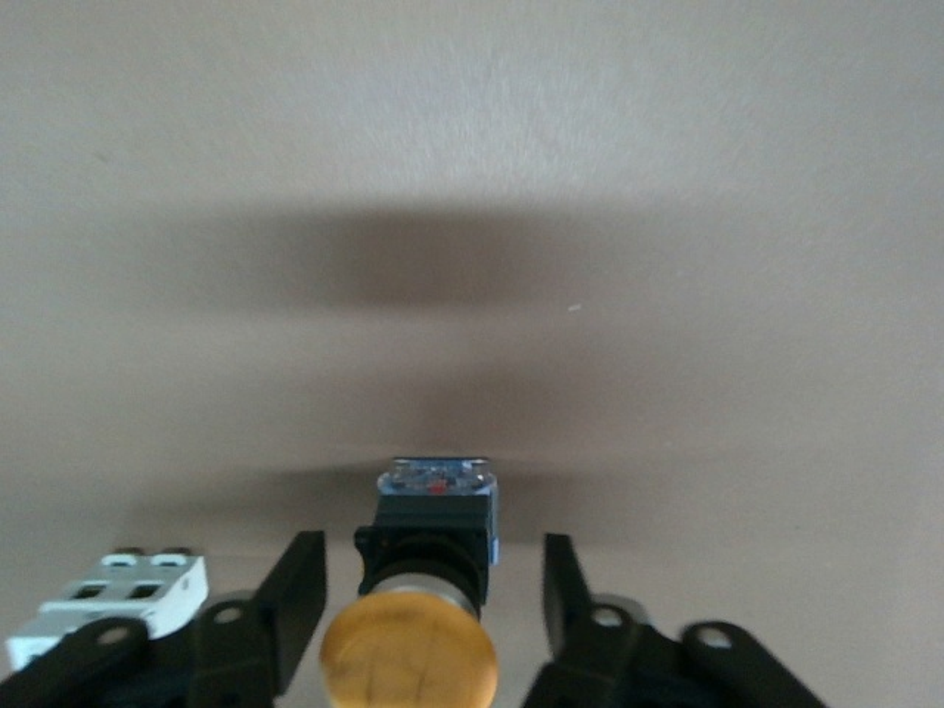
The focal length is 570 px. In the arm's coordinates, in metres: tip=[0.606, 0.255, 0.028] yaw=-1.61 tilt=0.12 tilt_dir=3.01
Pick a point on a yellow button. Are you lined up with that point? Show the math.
Yellow button: at (401, 649)
Spot straight below the gripper: (438, 564)
Gap right in the image ≈ -0.003 m
Gap up in the image ≈ 0.012 m (measured parallel to the ground, though from here the point appears below the landing spot)
Image right, in the arm's axes = (cos(yaw), sin(yaw)) = (cos(-1.61), sin(-1.61)) = (-0.039, -0.999)
Image up, in the arm's axes = (-sin(yaw), cos(yaw)) = (0.999, -0.039)
Move = gap right · image right + gap up · image up = -0.003 · (-0.039, -0.999) + 0.012 · (0.999, -0.039) = (0.012, 0.003) m
Goal = tip + move = (0.606, 0.255) + (0.012, 0.003) = (0.618, 0.258) m
Length of the move = √(0.012² + 0.003²) = 0.012 m
Lined up (within 0.02 m)? 0.012 < 0.02, so yes
